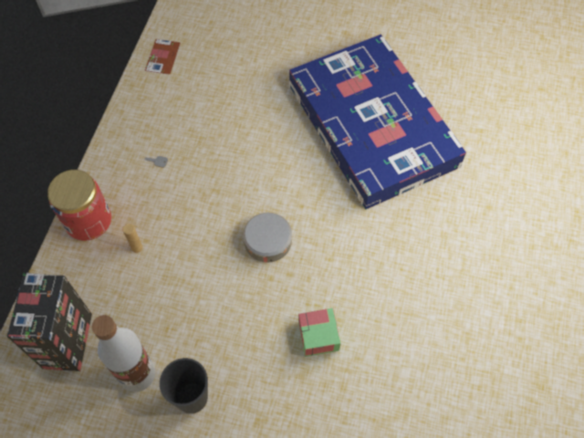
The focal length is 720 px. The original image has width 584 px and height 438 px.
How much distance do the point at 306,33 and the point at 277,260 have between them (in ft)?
1.722

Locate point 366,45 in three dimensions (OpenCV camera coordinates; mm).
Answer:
(146, -342, 1407)

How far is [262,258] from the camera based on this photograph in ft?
4.039

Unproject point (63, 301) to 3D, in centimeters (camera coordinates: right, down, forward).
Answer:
(-33.9, 12.2, 106.1)

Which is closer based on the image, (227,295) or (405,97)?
(227,295)

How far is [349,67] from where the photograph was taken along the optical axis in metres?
1.380

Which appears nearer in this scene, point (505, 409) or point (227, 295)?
point (505, 409)

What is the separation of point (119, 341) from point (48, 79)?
5.536 ft

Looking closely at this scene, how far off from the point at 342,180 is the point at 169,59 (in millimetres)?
448

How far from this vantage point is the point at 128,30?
2536mm

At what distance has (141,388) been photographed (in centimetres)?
113.4

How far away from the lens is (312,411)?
112.7 cm

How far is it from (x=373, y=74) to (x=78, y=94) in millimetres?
1358

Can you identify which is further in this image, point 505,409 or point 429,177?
point 429,177

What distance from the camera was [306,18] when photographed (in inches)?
59.52

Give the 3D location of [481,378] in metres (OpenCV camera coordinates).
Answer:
(0.304, 0.256, 1.151)

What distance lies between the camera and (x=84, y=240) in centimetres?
126.1

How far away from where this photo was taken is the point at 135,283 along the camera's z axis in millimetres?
1231

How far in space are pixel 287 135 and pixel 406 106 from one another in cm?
23.0

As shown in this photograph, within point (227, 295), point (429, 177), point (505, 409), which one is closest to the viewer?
point (505, 409)

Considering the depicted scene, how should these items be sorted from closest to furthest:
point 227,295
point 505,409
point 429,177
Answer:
point 505,409 → point 227,295 → point 429,177

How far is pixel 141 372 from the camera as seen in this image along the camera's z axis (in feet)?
3.559

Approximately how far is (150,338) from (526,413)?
615 millimetres
